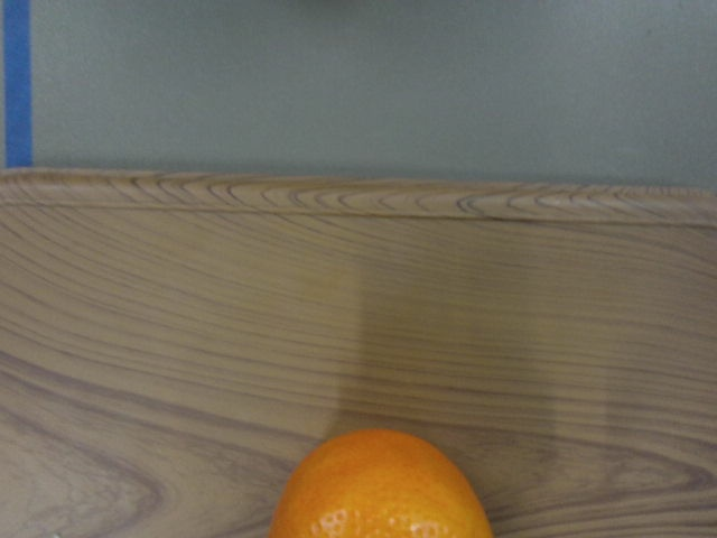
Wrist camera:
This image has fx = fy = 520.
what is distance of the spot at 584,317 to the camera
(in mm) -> Approximately 185 mm.
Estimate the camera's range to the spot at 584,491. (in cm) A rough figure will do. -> I'd estimate 18 cm.
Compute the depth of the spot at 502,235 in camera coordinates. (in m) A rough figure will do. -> Roughly 0.18 m from the viewpoint.
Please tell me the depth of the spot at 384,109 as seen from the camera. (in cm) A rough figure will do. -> 19 cm, roughly.
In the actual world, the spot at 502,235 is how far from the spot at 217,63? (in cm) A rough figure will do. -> Just about 12 cm.
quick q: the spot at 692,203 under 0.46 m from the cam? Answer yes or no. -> yes
